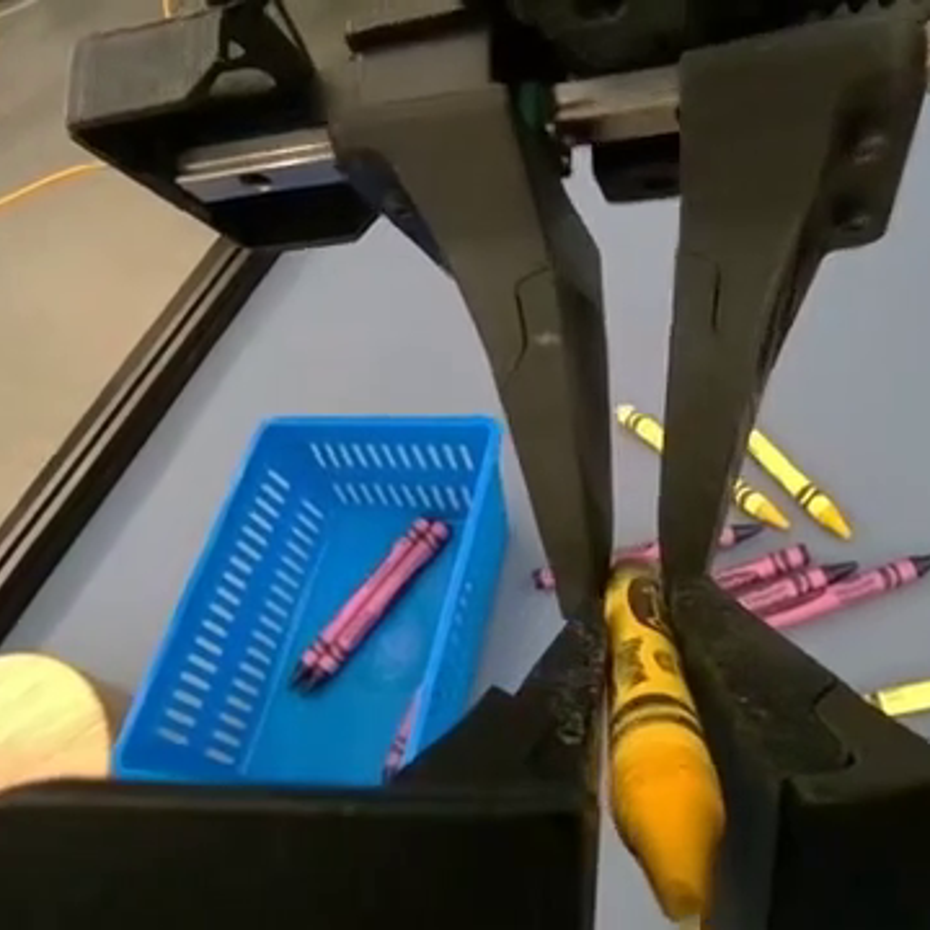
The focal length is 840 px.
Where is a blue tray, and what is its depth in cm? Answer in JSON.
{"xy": [344, 476], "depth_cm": 37.1}
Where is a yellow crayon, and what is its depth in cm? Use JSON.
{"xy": [758, 505], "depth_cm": 33.1}
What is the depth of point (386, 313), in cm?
46.2
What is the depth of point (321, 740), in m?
0.330
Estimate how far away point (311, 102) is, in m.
0.136
